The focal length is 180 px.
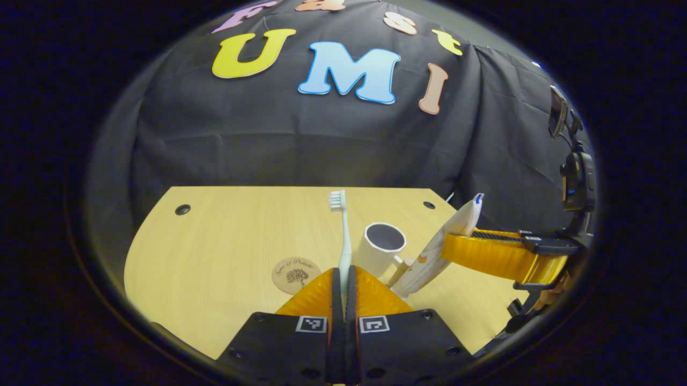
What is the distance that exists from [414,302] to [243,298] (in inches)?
13.13

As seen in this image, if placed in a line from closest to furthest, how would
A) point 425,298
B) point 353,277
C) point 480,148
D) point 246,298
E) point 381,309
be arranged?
point 381,309 < point 353,277 < point 246,298 < point 425,298 < point 480,148

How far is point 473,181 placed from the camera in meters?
0.681

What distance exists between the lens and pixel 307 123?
24.25 inches

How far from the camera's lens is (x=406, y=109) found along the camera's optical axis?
641mm

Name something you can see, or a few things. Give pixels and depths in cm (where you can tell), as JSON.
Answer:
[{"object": "coaster", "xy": [295, 273], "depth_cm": 31.4}, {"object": "cup", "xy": [380, 249], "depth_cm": 27.2}, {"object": "toothbrush", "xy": [343, 235]}]

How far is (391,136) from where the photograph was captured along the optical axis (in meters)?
0.721

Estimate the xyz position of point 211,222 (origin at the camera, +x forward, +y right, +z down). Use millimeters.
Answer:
(374, -371, 80)

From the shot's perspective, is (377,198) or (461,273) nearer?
(461,273)

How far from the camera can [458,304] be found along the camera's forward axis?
0.257m

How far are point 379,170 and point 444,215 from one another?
38.1 centimetres

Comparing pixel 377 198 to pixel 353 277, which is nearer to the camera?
pixel 353 277

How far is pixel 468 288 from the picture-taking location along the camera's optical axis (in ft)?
0.981

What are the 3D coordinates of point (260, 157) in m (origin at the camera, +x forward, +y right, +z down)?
(0.638, -0.349, -0.189)

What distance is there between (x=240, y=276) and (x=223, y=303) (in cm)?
8.3

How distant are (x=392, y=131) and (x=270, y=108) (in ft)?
1.751

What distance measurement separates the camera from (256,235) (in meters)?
0.382

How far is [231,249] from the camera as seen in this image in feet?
1.062
